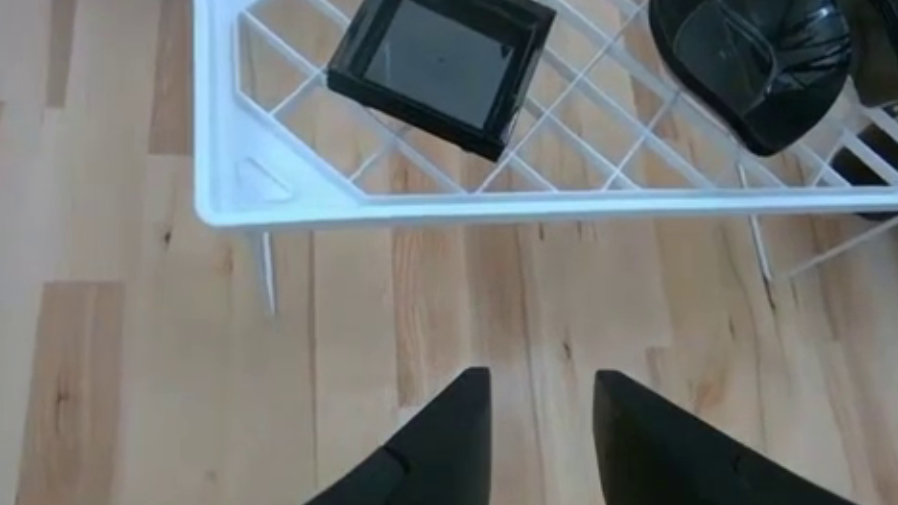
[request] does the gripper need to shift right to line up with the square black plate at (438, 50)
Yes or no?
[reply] No.
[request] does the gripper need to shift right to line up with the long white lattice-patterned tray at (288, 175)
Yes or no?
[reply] No.
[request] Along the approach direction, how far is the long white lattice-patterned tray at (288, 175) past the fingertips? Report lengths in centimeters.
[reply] ~11.1 centimeters.
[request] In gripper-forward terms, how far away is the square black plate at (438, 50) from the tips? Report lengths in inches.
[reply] ~5.3 inches.
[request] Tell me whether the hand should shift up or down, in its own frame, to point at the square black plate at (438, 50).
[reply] Up.
